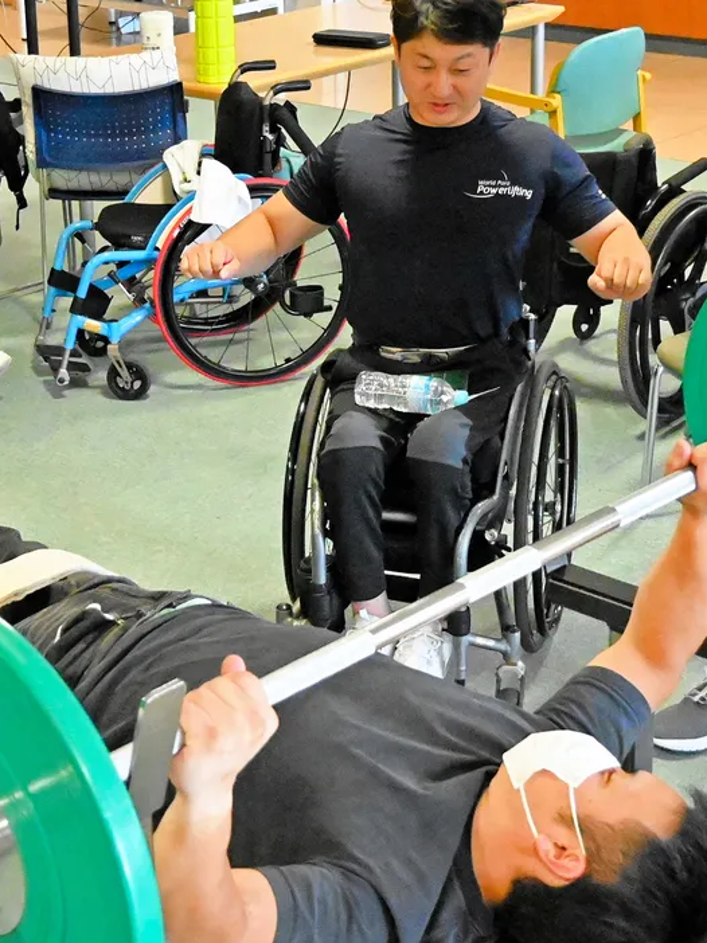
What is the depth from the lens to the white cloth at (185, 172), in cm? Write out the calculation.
Edge pixels: (183, 140), (183, 196)
Real size across the view ≈ 15.0 cm
Size in the image = 196 − 140 = 56 px
Focal length ≈ 1470 px
Depth = focal length × real size / size in the image = 1470 × 15.0 / 56 = 393.8 cm
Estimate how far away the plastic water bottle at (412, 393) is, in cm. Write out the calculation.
Edge pixels: (354, 390), (471, 398)
Real size across the view ≈ 20.0 cm
Size in the image = √((471 − 354)² + (398 − 390)²) = 117 px
Depth = focal length × real size / size in the image = 1470 × 20.0 / 117 = 251.3 cm
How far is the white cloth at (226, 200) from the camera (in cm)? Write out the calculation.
Edge pixels: (205, 157), (205, 242)
Real size across the view ≈ 18.9 cm
Size in the image = 242 − 157 = 85 px
Depth = focal length × real size / size in the image = 1470 × 18.9 / 85 = 326.9 cm
